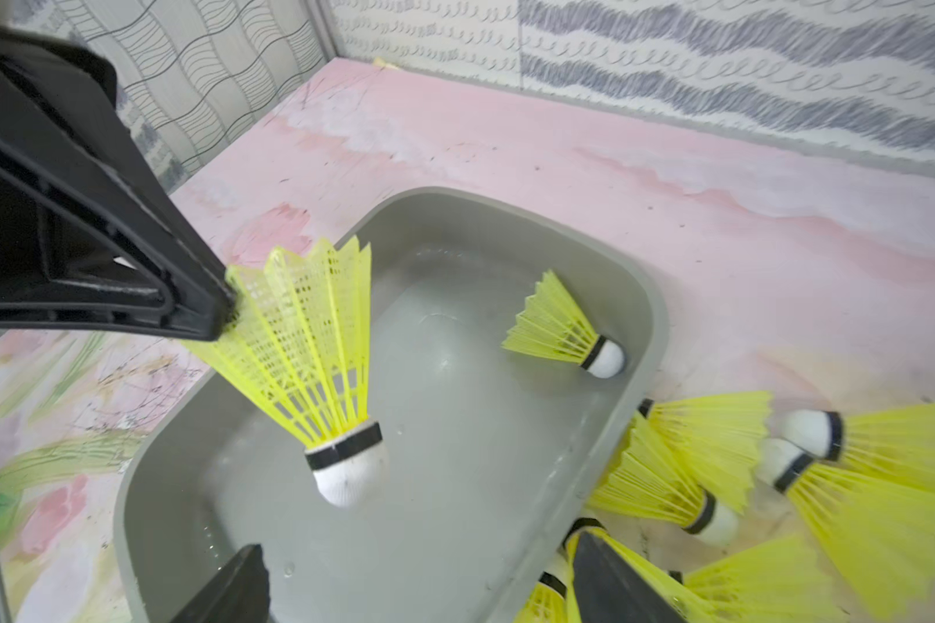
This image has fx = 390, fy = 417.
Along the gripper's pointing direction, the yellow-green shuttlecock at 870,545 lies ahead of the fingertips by 5.9 cm.
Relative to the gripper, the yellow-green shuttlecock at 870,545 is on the right.
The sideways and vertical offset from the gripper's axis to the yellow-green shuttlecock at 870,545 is 20.6 cm right and 7.0 cm down.
